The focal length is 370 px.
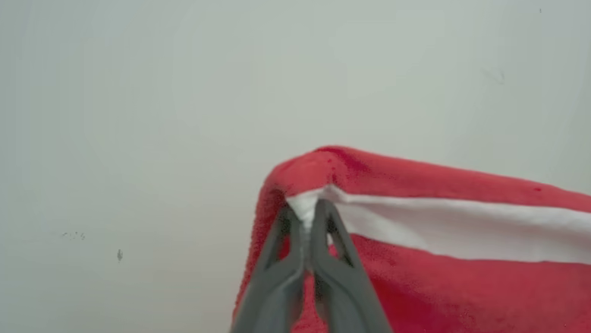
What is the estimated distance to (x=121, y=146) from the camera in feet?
0.76

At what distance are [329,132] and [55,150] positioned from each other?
20.1 cm

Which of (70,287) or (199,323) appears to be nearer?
(70,287)

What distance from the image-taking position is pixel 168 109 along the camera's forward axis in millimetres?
242

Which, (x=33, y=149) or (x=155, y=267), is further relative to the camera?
(x=155, y=267)

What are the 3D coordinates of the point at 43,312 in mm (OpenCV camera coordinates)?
(-157, 91, 231)

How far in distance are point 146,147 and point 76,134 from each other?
41 mm

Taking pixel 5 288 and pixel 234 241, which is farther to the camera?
pixel 234 241

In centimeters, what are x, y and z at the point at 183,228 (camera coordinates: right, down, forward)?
(-8.0, 4.4, 26.7)

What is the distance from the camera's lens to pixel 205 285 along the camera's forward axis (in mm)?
289

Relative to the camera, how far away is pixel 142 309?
26.6 centimetres

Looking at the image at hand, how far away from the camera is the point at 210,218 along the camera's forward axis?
27.7 centimetres

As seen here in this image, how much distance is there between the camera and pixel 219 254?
0.29 m

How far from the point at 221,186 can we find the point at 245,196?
0.02 meters

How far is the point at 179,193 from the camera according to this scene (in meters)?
0.26

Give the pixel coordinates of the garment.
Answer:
(496, 317)

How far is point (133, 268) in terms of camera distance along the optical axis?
0.26 m

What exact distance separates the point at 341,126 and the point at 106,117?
19.0 cm
